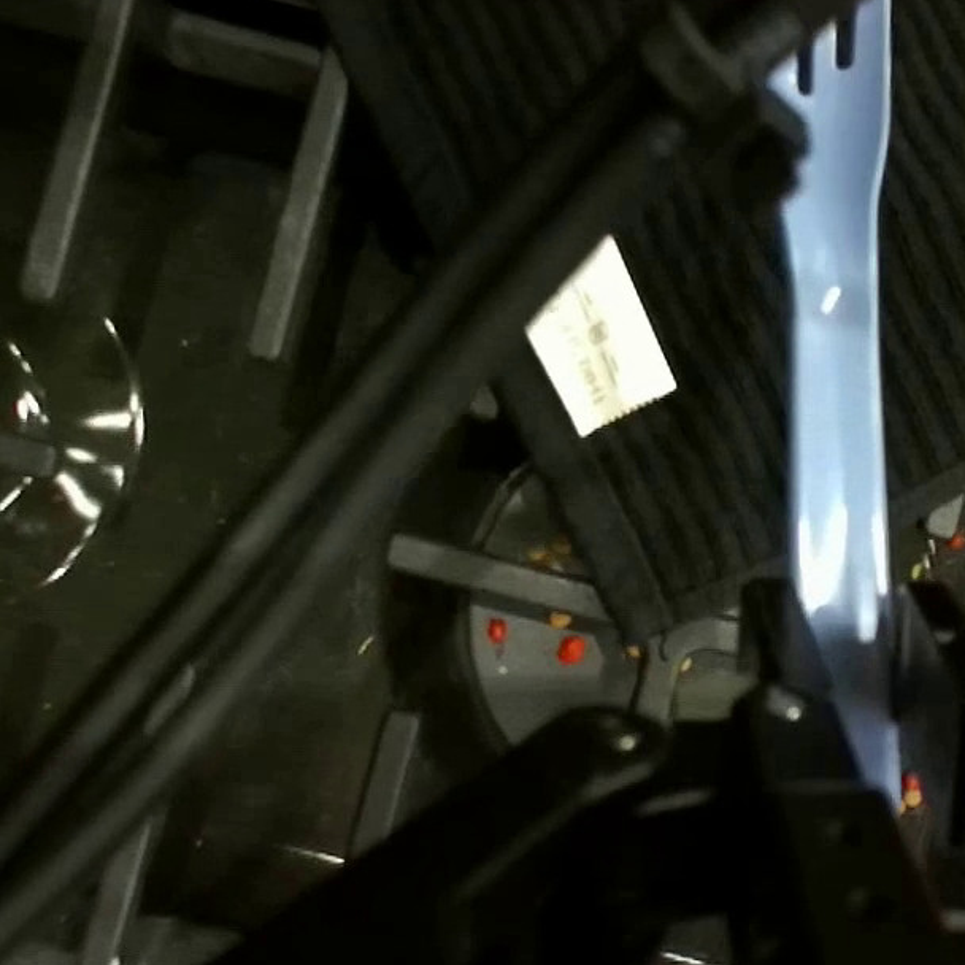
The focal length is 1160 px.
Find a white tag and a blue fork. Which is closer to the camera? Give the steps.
White tag: at (594, 340), depth ≈ 28.1 cm
Blue fork: at (827, 83), depth ≈ 18.4 cm
Compare the depths: 18.4 < 28.1
Closer to the camera: blue fork
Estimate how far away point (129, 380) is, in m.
0.36
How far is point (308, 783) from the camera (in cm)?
35.8
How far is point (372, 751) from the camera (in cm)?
35.8
